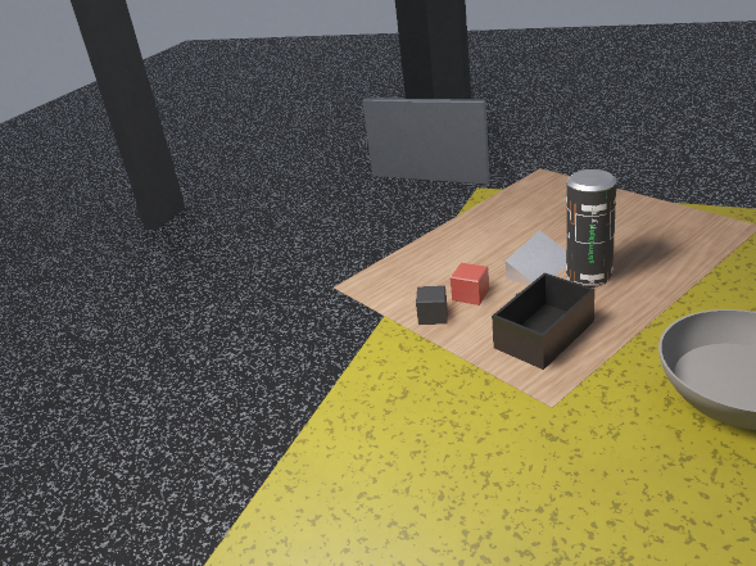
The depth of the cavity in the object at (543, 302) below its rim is 0.041m.
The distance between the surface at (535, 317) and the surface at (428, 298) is 0.123m.
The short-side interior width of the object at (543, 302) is 0.056m.
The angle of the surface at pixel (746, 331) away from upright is 28 deg.
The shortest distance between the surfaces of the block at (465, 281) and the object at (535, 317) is 0.059m.
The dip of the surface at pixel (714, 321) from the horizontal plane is 72 deg.
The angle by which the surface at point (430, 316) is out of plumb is 0 deg.
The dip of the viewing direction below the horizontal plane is 33 deg.
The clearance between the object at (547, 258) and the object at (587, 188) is 0.009m.
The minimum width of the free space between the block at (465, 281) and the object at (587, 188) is 0.095m.
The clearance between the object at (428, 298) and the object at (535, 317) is 0.068m.
